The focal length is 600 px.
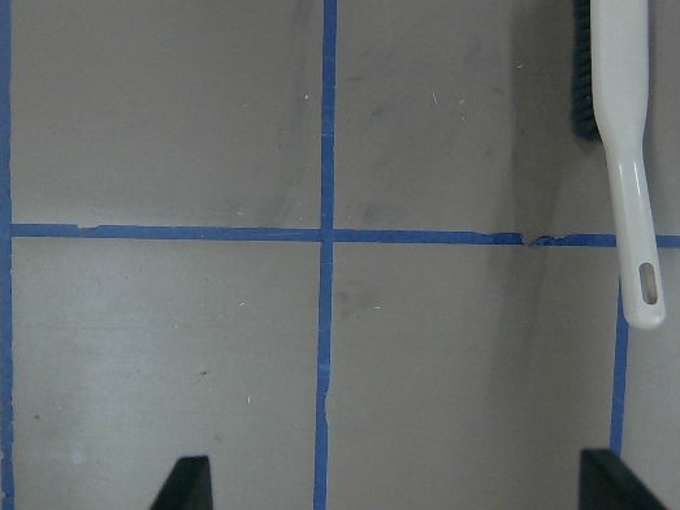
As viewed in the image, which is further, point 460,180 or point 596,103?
point 460,180

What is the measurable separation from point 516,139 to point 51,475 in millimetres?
448

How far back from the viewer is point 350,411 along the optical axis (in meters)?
0.479

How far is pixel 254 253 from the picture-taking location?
46.7 cm

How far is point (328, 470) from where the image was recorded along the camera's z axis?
482 millimetres

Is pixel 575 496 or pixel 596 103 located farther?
pixel 575 496

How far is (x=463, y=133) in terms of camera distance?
18.36 inches

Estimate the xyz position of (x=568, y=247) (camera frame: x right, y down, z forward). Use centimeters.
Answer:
(18.1, -0.6, 47.6)

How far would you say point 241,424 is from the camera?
0.477 meters

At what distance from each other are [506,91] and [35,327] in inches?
15.96

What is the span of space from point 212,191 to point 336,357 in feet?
0.525

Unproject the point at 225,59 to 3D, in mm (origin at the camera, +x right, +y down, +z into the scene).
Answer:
(-86, -148, 455)

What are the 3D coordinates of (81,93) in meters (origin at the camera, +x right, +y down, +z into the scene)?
(-0.194, -0.122, 0.453)

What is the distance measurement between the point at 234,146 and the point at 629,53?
289 millimetres

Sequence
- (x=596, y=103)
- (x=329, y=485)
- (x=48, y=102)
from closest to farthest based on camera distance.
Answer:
1. (x=596, y=103)
2. (x=48, y=102)
3. (x=329, y=485)

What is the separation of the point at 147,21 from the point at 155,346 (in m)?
0.247

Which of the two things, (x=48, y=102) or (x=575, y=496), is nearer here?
(x=48, y=102)

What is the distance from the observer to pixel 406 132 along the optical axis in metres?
0.465

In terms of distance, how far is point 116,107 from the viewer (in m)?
0.455

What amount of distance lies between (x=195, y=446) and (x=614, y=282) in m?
0.356

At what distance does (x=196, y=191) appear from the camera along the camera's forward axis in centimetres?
46.2

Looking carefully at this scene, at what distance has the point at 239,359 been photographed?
1.552 feet

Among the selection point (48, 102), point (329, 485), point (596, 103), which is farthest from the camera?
point (329, 485)
